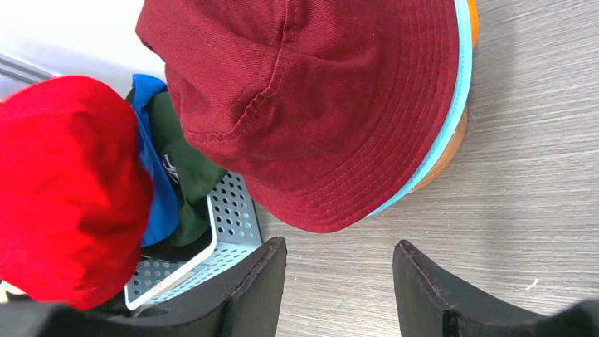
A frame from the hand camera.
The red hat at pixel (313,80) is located 93 mm from the end effector's fingertips.
